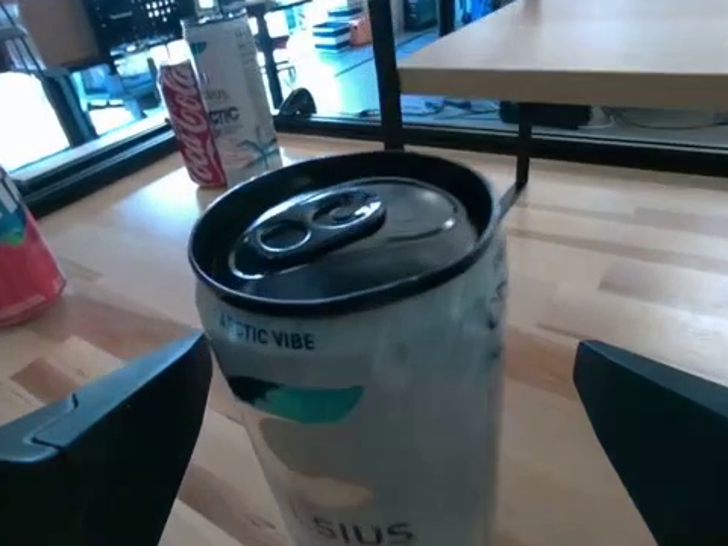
I need the actual distance from the spot at x=78, y=85 to the spot at x=543, y=91, not the on-screen one. Answer in a sentence.
A straight line from the spot at x=78, y=85 to the spot at x=543, y=91 would be 120.0 inches long.
I need the actual distance from the spot at x=238, y=91 to the spot at x=97, y=163, not the on-screen one. Answer in a sentence.
A straight line from the spot at x=238, y=91 to the spot at x=97, y=163 would be 10.9 inches long.
I need the actual distance from the spot at x=117, y=120 to the spot at x=505, y=375, not the on-screen one. Answer in a sentence.
A straight line from the spot at x=117, y=120 to the spot at x=505, y=375 would be 135.7 inches long.
Which sits further from the lens, the spot at x=117, y=120 or the spot at x=97, y=163? Answer in a sentence.
In terms of distance to the camera, between the spot at x=97, y=163 and the spot at x=117, y=120 the larger belongs to the spot at x=117, y=120.
